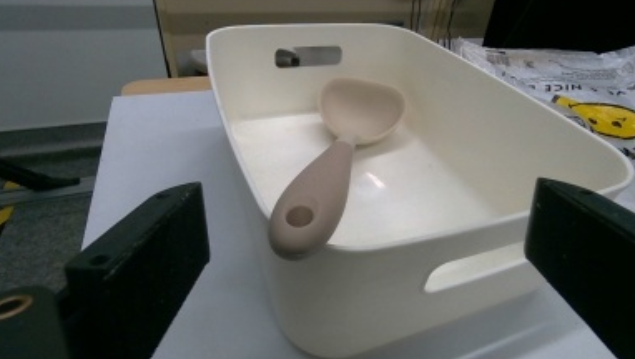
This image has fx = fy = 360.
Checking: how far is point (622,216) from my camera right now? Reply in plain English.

From the viewpoint of this photo, point (622,216) is 2.8in away.

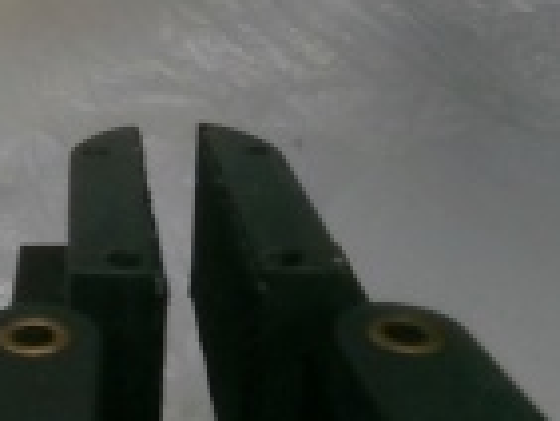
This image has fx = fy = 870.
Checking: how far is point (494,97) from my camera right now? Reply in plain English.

From the viewpoint of this photo, point (494,97) is 8.8in away.

